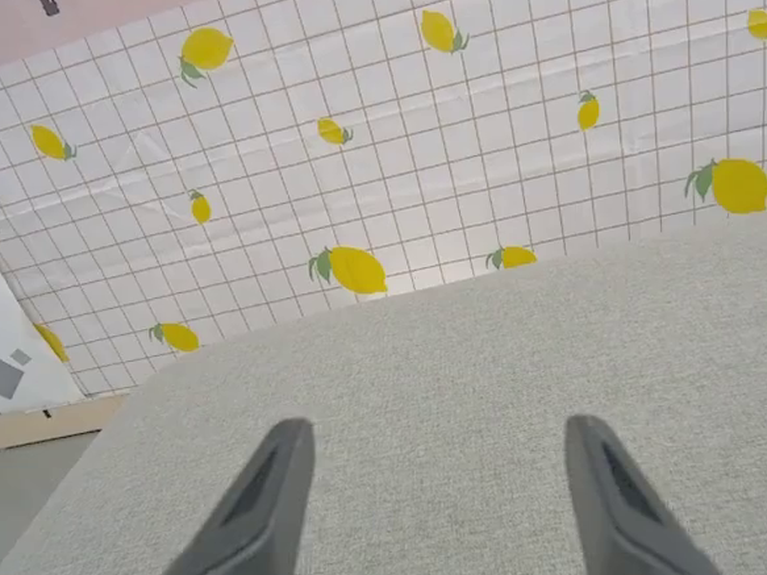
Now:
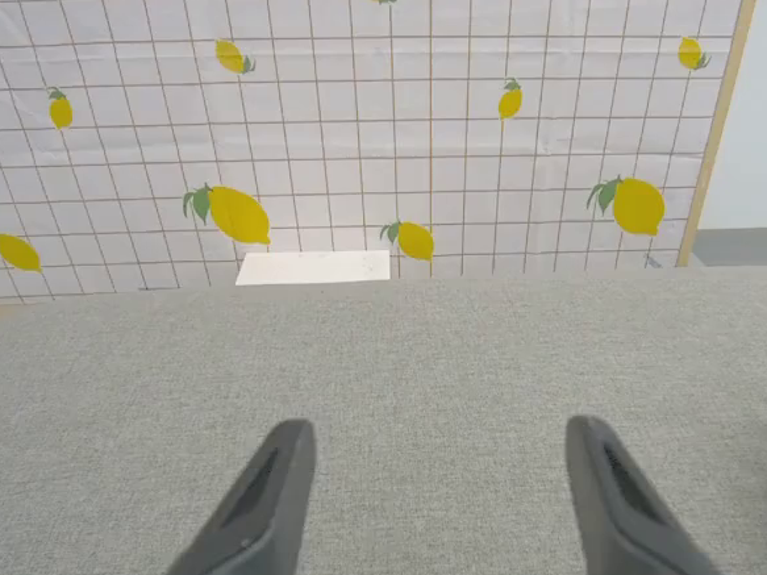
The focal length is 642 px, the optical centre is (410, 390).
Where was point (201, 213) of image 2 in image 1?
[325, 274]
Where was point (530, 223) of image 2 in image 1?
[630, 223]
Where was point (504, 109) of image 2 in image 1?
[584, 121]
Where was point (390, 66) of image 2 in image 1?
[470, 106]
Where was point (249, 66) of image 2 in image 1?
[347, 136]
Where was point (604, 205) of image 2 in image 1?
[703, 191]
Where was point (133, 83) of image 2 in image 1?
[254, 172]
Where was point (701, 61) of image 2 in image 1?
out of view
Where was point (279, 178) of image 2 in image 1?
[387, 229]
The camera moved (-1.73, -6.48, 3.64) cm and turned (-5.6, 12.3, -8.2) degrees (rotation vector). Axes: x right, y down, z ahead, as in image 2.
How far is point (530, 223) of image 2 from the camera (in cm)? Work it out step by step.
Same point in image 1: (630, 223)
Lens distortion: small
Without the rotation = (630, 223) rotated by (5.6, -12.3, 8.2) degrees = (514, 188)
Shift in y = 188 - 223 = -35 px
Pixels from centre = 188 - 390 = -202 px
Depth = (focal length × move down - pixels from centre × move ahead) / shift = (642 × (-6.48) - (-202) × 3.64) / (-35) = (-4160.16 - (-735.28)) / (-35) = -3424.88 / (-35) = 97.9 cm
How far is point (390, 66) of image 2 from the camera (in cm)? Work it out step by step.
Same point in image 1: (470, 106)
Lens distortion: small
Without the rotation = (470, 106) rotated by (5.6, -12.3, 8.2) degrees = (378, 31)
Shift in y = 31 - 66 = -35 px
Pixels from centre = 31 - 390 = -359 px
Depth = (focal length × move down - pixels from centre × move ahead) / shift = (642 × (-6.48) - (-359) × 3.64) / (-35) = (-4160.16 - (-1306.76)) / (-35) = -2853.4 / (-35) = 81.5 cm
